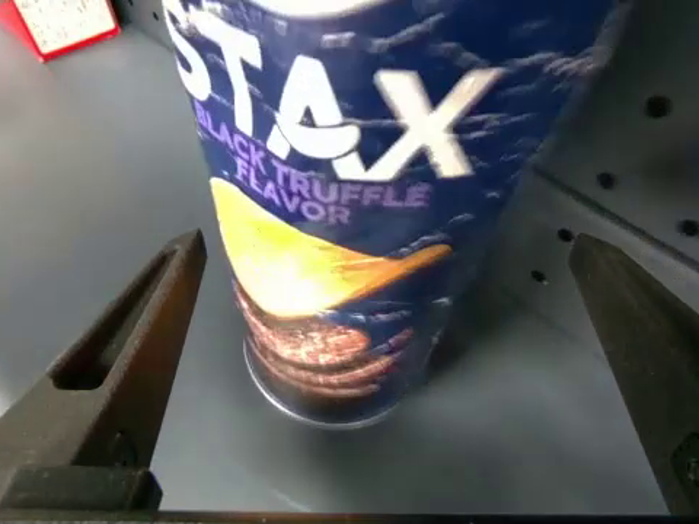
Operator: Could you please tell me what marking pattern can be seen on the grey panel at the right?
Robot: Small round dark holes
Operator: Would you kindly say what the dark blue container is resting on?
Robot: The dark blue container is resting on a grey surface.
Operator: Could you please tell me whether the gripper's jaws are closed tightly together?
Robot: No, the jaws are wide open.
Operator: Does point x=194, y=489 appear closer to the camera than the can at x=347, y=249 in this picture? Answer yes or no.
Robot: No.
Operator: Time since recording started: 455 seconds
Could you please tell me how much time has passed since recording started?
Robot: 455 seconds
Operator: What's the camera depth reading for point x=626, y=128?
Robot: 130mm.
